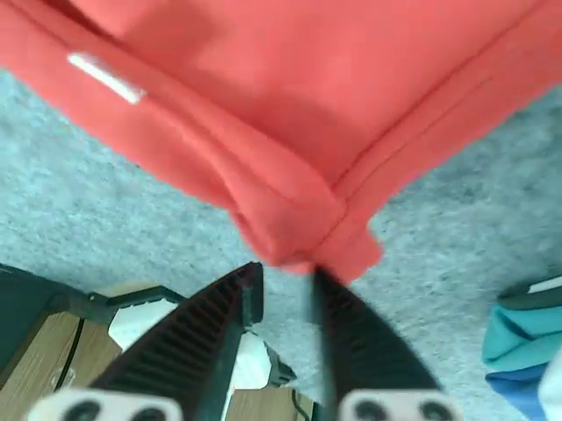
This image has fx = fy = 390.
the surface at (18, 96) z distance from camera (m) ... 0.14
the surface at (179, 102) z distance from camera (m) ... 0.12
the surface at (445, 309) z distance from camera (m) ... 0.18
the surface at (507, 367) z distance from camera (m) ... 0.16
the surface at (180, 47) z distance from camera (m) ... 0.11
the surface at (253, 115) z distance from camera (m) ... 0.12
